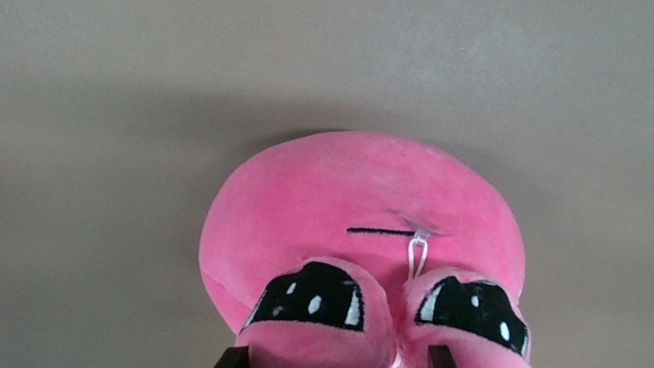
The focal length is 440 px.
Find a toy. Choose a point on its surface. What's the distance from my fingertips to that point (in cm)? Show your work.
Where the fingertips would meet: pixel (338, 364), depth ≈ 16.4 cm
Toy: pixel (358, 250), depth ≈ 18.7 cm
Ahead = object depth − fingertip depth = 18.7 − 16.4 = 2.3 cm
Right of the fingertips ≈ 0.7 cm
Down from the fingertips ≈ -4.0 cm
Distance = √(ahead² + right² + down²) = √(2.3² + 0.7² + (-4.0)²) = 4.7 cm
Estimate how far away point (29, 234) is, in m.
0.328
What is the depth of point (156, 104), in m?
0.304
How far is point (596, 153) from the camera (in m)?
0.314
